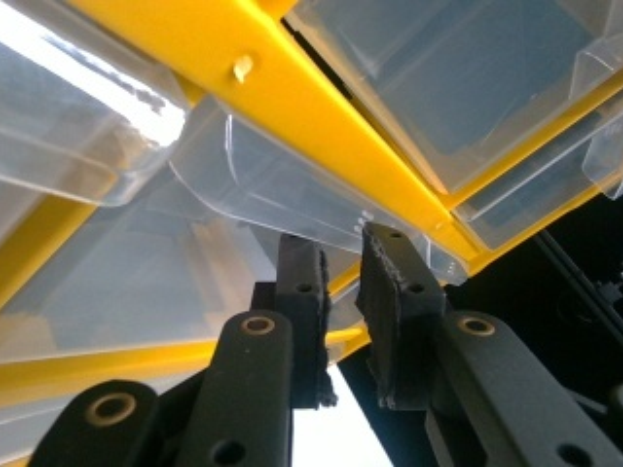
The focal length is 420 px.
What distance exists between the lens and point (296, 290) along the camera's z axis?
0.280 ft

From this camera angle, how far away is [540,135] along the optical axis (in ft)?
0.47

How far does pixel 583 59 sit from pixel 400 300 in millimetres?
111

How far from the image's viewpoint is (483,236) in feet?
0.71

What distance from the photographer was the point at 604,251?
111.3 centimetres

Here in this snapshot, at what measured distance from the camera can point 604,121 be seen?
0.482ft

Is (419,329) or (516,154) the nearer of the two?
(419,329)

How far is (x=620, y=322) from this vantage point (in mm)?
1035

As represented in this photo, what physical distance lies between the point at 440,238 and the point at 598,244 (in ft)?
3.84

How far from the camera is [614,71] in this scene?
0.14m

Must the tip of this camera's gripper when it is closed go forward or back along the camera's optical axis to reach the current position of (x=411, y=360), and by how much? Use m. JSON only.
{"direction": "back", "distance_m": 0.032}

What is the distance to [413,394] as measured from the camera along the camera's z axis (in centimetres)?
8.3

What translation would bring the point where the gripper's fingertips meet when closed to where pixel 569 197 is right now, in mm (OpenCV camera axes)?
(136, -28, 123)

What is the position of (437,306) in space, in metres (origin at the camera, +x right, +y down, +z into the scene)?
(0.023, 0.013, 0.078)

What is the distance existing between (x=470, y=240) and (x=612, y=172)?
0.08 meters

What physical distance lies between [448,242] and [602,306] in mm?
1085

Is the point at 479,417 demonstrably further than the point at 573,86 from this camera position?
No

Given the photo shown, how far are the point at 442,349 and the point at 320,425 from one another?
347 mm

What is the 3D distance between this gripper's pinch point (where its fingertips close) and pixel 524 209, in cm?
15.4

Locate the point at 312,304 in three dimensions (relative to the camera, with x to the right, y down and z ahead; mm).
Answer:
(0, 14, 84)

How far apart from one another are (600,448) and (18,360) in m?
0.12

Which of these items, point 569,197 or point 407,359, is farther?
point 569,197

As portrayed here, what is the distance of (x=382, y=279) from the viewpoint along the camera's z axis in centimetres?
9.1

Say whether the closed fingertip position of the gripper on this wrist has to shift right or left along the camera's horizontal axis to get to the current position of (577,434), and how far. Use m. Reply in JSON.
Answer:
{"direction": "right", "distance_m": 0.024}

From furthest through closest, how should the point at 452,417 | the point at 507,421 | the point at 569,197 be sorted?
the point at 569,197, the point at 452,417, the point at 507,421

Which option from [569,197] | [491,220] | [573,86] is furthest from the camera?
[569,197]

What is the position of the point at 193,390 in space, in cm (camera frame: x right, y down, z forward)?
(-1.9, 2.5, 6.8)
